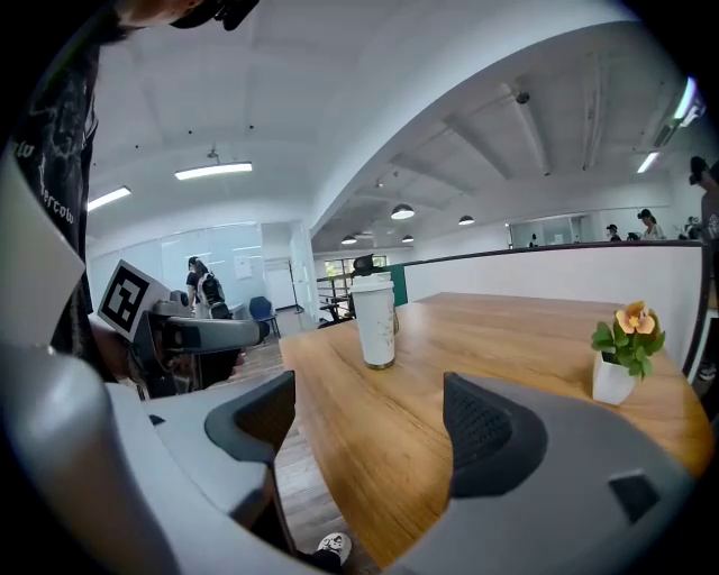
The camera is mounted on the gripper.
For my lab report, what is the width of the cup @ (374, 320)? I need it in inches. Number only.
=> 3.1
